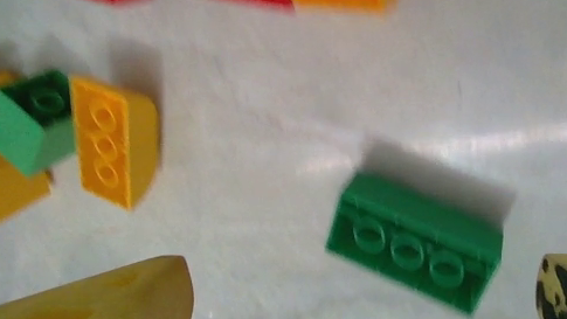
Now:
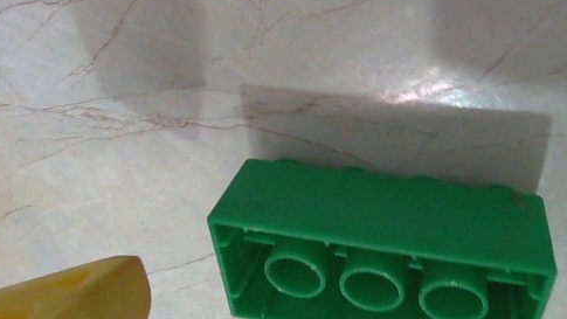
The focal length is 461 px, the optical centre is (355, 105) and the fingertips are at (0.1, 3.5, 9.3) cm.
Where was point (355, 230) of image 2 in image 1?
[409, 213]
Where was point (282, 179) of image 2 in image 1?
[378, 184]
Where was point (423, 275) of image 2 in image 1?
[436, 253]
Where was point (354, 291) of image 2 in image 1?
[398, 255]
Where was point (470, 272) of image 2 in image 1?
[459, 255]
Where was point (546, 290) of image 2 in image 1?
[493, 273]
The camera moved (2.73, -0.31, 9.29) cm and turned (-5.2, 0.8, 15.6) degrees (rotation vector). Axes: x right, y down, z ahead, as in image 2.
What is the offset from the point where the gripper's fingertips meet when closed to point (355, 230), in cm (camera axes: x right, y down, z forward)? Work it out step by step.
Match in image 1: (409, 213)
Lens distortion: small
With the camera's turn undone = (409, 213) rotated by (5.2, -0.8, -15.6) degrees = (423, 153)
Disparity in y = 153 - 230 = -77 px
Pixels from centre = 153 - 105 = 48 px
Depth = (focal length · move down - pixels from centre · move ahead) / disparity = (461 · (-0.31) - 48 · 9.29) / (-77) = (-142.91 - 445.92) / (-77) = -588.83 / (-77) = 7.6 cm
Right of the camera = (x - centre x) · depth / focal length = (355 - 355) · 7.6 / 461 = 0.0 cm
Down from the camera = (y - centre y) · depth / focal length = (230 - 105) · 7.6 / 461 = 2.1 cm
Offset = (right, down, depth) - fingertips = (0.0, 2.1, 7.6) - (0.1, 3.5, 9.3) = (-0.1, -1.4, -1.7) cm
Between the fingers? no
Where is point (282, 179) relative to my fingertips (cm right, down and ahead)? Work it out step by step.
Match in image 1: (378, 184)
Lens distortion: small
With the camera's turn undone = (378, 184) rotated by (5.2, -0.8, -15.6) degrees = (386, 134)
Disparity in x = 386 - 282 = 104 px
Pixels from centre = 386 - 355 = 31 px
Depth = (focal length · move right - pixels from centre · move ahead) / disparity = (461 · 2.73 - 31 · 9.29) / 104 = (1258.53 - 287.99) / 104 = 970.54 / 104 = 9.3 cm
Right of the camera = (x - centre x) · depth / focal length = (282 - 355) · 9.3 / 461 = -1.5 cm
Down from the camera = (y - centre y) · depth / focal length = (179 - 105) · 9.3 / 461 = 1.5 cm
Offset = (right, down, depth) - fingertips = (-1.5, 1.5, 9.3) - (0.1, 3.5, 9.3) = (-1.6, -2.0, 0.0) cm
Between the fingers? maybe
